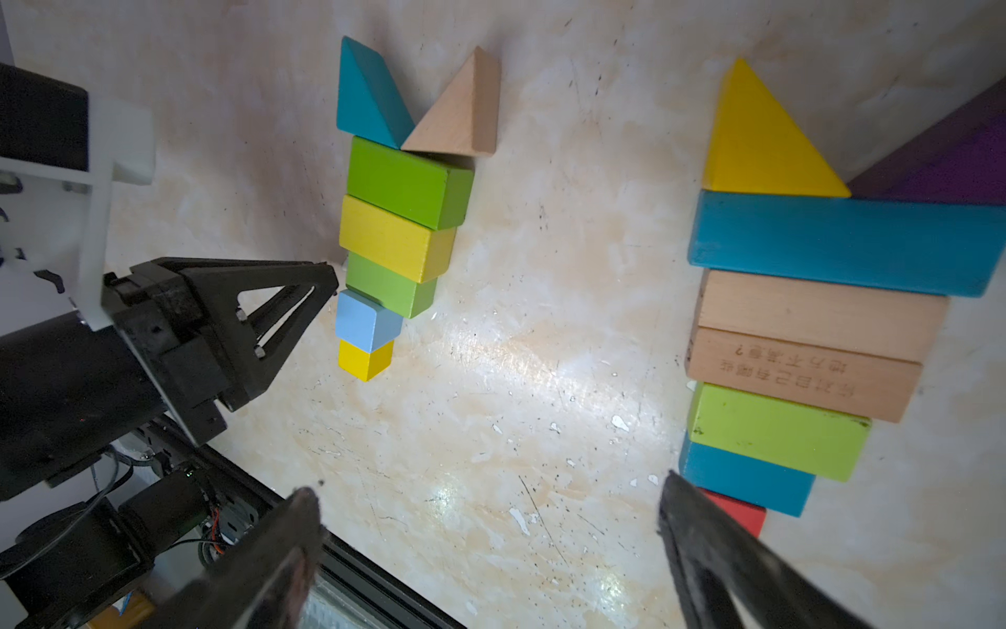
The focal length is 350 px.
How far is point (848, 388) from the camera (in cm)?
14.3
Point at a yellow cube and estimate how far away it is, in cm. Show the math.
Location: (361, 363)
Opposite edges: (338, 360), (390, 361)
Apparent size = √((390 - 338)² + (361 - 360)²) = 52 px
True size ≈ 3.3 cm
Distance from the camera = focal length · true size / apparent size = 350 · 3.3 / 52 = 22.2 cm
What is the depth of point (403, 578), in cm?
31.8
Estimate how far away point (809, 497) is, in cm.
17.2
